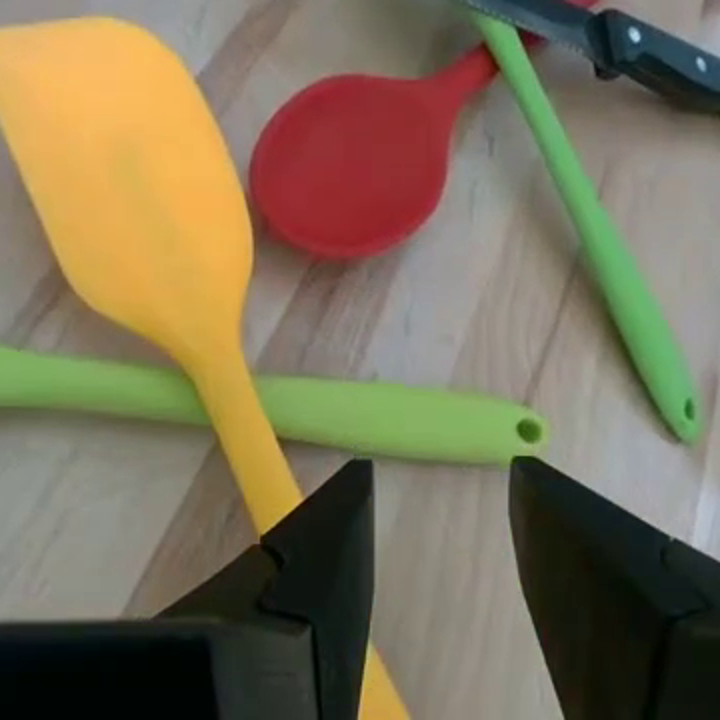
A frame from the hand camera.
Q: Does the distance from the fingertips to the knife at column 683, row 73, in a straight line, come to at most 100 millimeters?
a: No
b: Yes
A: a: No
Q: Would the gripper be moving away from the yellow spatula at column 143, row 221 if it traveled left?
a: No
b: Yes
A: a: No
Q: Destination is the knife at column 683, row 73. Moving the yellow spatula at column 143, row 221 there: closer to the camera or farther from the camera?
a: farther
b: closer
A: a: farther
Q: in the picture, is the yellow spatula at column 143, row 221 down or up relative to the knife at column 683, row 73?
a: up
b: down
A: b: down
